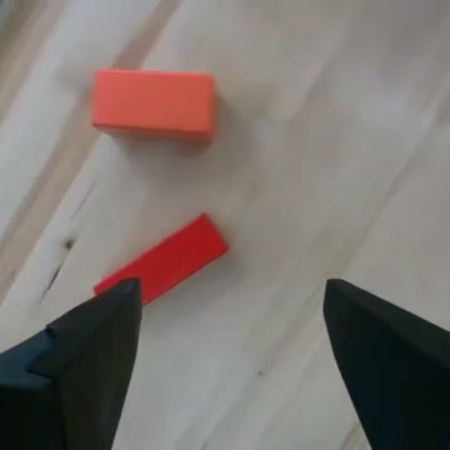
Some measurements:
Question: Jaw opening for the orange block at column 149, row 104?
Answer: The orange block at column 149, row 104 is approximately 0.031 meters in width.

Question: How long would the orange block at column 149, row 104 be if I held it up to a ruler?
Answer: The real-world length of the orange block at column 149, row 104 comes to approximately 0.062 meters.

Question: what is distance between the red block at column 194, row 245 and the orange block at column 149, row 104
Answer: Straight-line distance, the red block at column 194, row 245 to the orange block at column 149, row 104: 0.076 meters.

